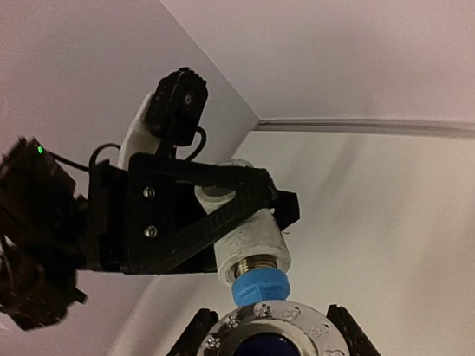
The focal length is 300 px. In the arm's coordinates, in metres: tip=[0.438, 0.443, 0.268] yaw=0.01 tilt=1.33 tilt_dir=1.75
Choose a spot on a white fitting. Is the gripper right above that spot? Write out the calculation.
White fitting: pixel (257, 236)
Where the gripper would land: (276, 322)
Gap right in the picture ≈ -0.016 m
Gap up in the picture ≈ 0.047 m
Picture right, in the arm's axes = (cos(yaw), sin(yaw)) = (cos(0.01), sin(0.01)) = (1.000, 0.010)
Picture up, in the arm's axes = (-sin(yaw), cos(yaw)) = (-0.010, 1.000)
Move = gap right * picture right + gap up * picture up = -0.016 * (1.000, 0.010) + 0.047 * (-0.010, 1.000) = (-0.016, 0.047) m
New position = tip + move = (0.438, 0.443) + (-0.016, 0.047) = (0.422, 0.490) m
Distance to move = sqrt((-0.016)^2 + 0.047^2) = 0.050 m
Lined up (within 0.02 m)? 0.050 >= 0.02, so no
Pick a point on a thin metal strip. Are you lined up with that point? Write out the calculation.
Thin metal strip: pixel (412, 128)
Where the gripper would land: (276, 322)
Gap right in the picture ≈ 0.106 m
Gap up in the picture ≈ 0.346 m
Picture right, in the arm's axes = (cos(yaw), sin(yaw)) = (cos(0.01), sin(0.01)) = (1.000, 0.010)
Picture up, in the arm's axes = (-sin(yaw), cos(yaw)) = (-0.010, 1.000)
Move = gap right * picture right + gap up * picture up = 0.106 * (1.000, 0.010) + 0.346 * (-0.010, 1.000) = (0.103, 0.347) m
New position = tip + move = (0.438, 0.443) + (0.103, 0.347) = (0.541, 0.790) m
Distance to move = sqrt(0.103^2 + 0.347^2) = 0.362 m
Lined up (within 0.02 m)? 0.362 >= 0.02, so no
